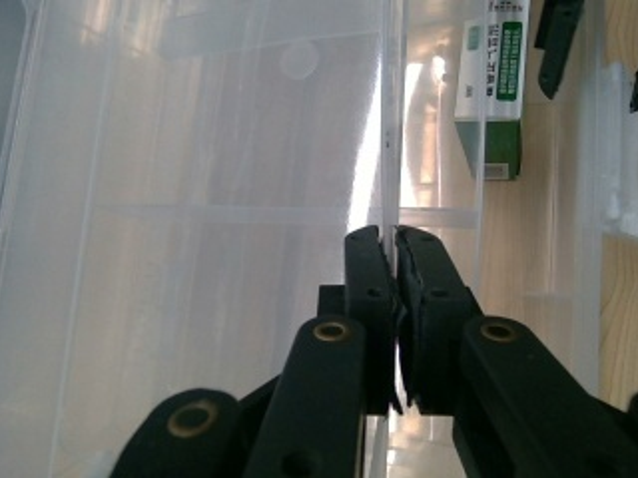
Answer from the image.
is the spot at pixel <419, 196> more distant from the lens than the spot at pixel <613, 122>
Answer: yes
What depth would a depth sensor at the camera report for the spot at pixel <429, 164>? A rough figure will do. Say it as you would aloud.
Answer: two hundred seventy-three millimetres
Estimate the camera's range to the spot at pixel <545, 323>. A rough figure will do. Say it as you would aloud.
Answer: two hundred forty-three millimetres
Which is at less depth: the spot at pixel <318, 355> or the spot at pixel <581, 186>?
Answer: the spot at pixel <318, 355>
depth from camera for the spot at pixel <459, 301>
A rough figure will do. Say it as you would aloud.
Answer: seventy-seven millimetres
